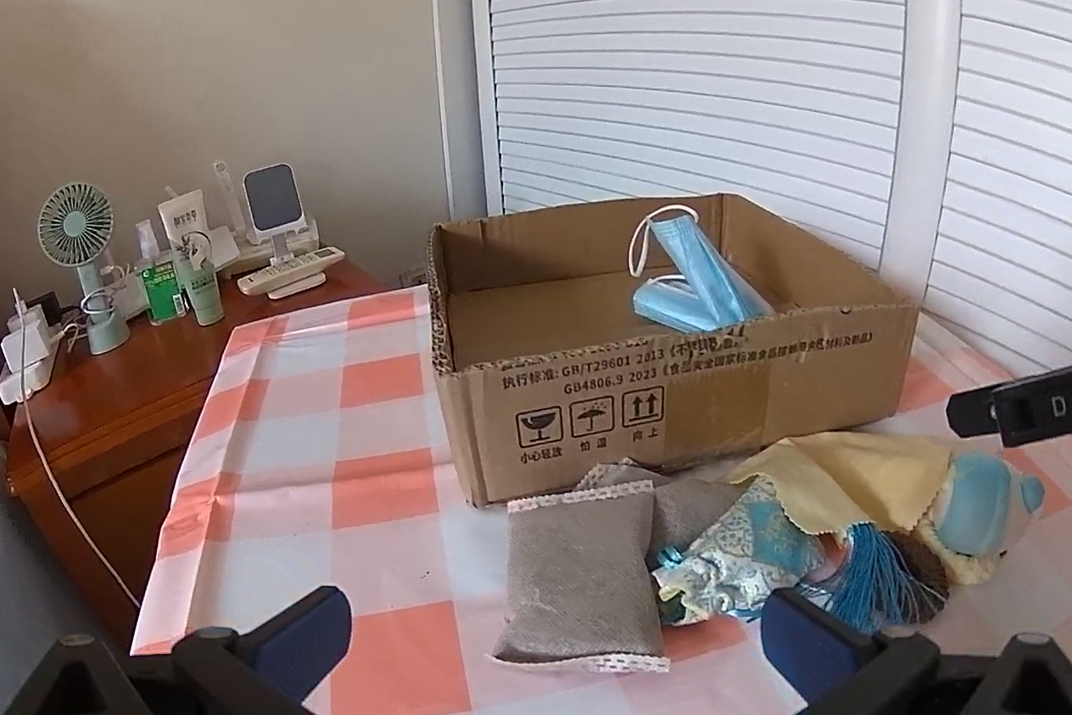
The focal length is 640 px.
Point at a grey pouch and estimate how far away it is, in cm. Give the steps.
Location: (579, 583)
Edge pixels: (507, 590), (649, 576)
Apparent size = √((649 − 507)² + (590 − 576)²) = 143 px
True size ≈ 5.4 cm
Depth = focal length × true size ÷ apparent size = 640 × 5.4 ÷ 143 = 24.2 cm
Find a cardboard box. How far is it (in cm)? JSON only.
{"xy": [555, 381], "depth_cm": 25.7}
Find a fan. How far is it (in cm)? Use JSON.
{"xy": [75, 215], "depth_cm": 52.3}
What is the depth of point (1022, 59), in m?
0.307
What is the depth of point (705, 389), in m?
0.277
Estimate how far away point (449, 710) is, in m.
0.211
